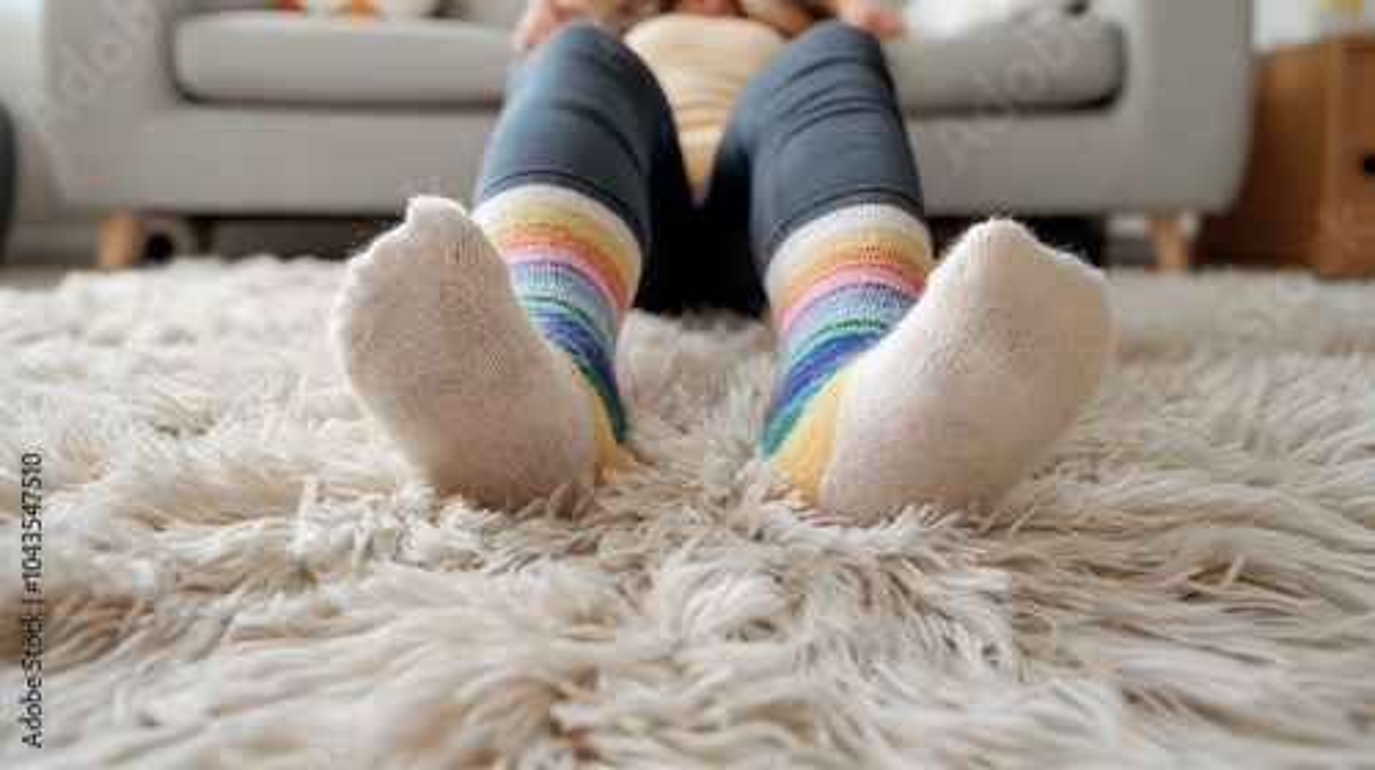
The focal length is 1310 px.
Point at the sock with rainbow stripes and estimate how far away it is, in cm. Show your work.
Position in the image: (925, 361)
Edge pixels: (779, 394), (1109, 320)
Apparent size = √((1109 − 779)² + (394 − 320)²) = 338 px
Physical size ≈ 18.1 cm
Depth = focal length × physical size / apparent size = 1310 × 18.1 / 338 = 70.2 cm
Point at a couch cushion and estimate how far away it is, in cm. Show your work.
Position in the image: (479, 67)
Edge pixels: (174, 59), (1115, 67)
Apparent size = √((1115 − 174)² + (67 − 59)²) = 941 px
Physical size ≈ 149.3 cm
Depth = focal length × physical size / apparent size = 1310 × 149.3 / 941 = 207.8 cm
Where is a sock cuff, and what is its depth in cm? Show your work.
Position in the image: (567, 221)
Edge pixels: (493, 196), (642, 259)
Apparent size = √((642 − 493)² + (259 − 196)²) = 162 px
Physical size ≈ 10.8 cm
Depth = focal length × physical size / apparent size = 1310 × 10.8 / 162 = 87.3 cm
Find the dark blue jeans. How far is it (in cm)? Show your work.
Position in the image: (752, 177)
Edge pixels: (488, 149), (911, 160)
Apparent size = √((911 − 488)² + (160 − 149)²) = 423 px
Physical size ≈ 32.1 cm
Depth = focal length × physical size / apparent size = 1310 × 32.1 / 423 = 99.4 cm
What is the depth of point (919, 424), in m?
0.692
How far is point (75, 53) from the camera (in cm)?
210.0
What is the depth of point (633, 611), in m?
0.647
